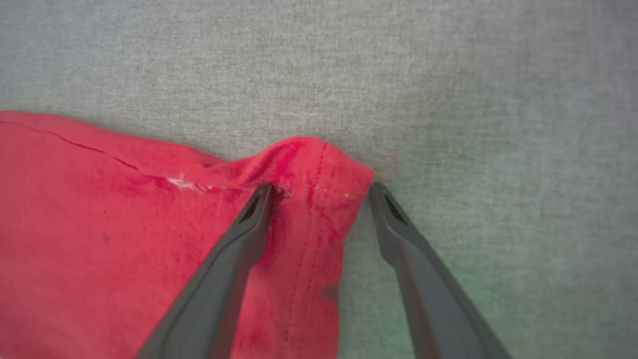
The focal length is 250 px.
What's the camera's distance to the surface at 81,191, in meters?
0.114
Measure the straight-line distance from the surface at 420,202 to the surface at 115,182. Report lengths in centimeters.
13.4
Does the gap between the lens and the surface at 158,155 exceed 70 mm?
yes
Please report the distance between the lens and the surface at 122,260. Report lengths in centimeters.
11.0
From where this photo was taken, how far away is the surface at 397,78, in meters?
0.092
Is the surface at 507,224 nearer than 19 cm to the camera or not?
yes
